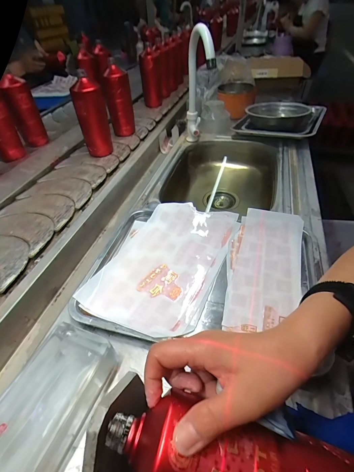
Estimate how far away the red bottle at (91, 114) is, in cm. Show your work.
Edge pixels: (79, 71), (106, 156)
Physical size ≈ 24.4 cm
Size in the image = sqrt((106 - 79)^2 + (156 - 71)^2) = 89 px
Focal length ≈ 260 px
Depth = focal length * physical size / size in the image = 260 * 24.4 / 89 = 71.3 cm
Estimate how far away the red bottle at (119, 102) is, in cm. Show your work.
Edge pixels: (112, 57), (124, 137)
Physical size ≈ 24.8 cm
Size in the image = sqrt((124 - 112)^2 + (137 - 57)^2) = 81 px
Depth = focal length * physical size / size in the image = 260 * 24.8 / 81 = 79.6 cm
